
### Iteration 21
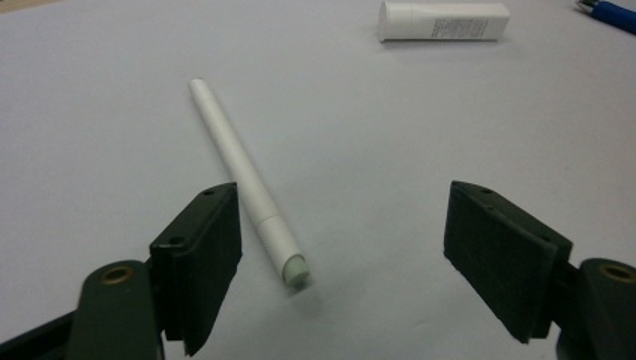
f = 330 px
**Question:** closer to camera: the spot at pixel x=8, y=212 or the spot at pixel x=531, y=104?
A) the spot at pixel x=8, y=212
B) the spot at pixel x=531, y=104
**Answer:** A)

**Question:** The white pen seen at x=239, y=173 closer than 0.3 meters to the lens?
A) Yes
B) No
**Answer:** A)


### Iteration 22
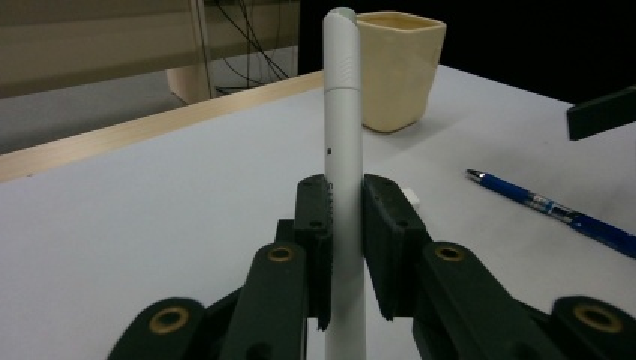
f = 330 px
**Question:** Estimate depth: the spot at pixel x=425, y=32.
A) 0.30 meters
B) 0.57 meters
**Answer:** A)

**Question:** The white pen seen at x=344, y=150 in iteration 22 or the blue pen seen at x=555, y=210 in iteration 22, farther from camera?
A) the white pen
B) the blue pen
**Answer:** B)

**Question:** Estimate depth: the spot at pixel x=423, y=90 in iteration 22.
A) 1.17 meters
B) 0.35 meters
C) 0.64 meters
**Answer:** B)


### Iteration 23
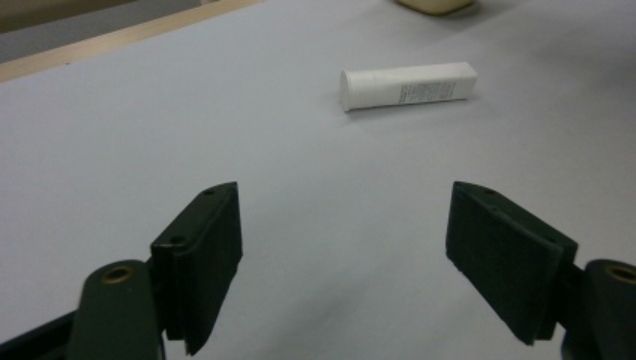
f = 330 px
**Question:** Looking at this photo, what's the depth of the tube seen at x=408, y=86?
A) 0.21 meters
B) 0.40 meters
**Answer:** A)

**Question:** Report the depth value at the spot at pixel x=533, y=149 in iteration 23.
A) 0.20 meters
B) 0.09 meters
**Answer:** A)

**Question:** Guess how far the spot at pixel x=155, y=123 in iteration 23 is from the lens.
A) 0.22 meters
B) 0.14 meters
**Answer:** A)

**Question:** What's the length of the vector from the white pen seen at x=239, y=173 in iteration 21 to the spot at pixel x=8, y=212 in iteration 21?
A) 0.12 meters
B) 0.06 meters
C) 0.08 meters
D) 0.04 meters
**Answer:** A)

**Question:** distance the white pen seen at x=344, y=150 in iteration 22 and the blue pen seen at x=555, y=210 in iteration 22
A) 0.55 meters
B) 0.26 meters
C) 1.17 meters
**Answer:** B)

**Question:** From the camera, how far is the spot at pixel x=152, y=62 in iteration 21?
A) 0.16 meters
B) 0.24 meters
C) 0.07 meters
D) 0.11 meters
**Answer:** B)

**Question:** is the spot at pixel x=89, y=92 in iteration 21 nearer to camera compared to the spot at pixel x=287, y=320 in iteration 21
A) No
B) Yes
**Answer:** A)

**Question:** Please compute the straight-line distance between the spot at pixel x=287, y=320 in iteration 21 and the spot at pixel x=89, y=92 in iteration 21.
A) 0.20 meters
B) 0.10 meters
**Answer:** A)

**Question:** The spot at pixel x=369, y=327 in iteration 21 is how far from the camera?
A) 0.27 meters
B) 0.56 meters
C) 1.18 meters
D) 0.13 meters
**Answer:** D)

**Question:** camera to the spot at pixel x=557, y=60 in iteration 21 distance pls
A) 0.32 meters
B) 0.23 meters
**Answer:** B)

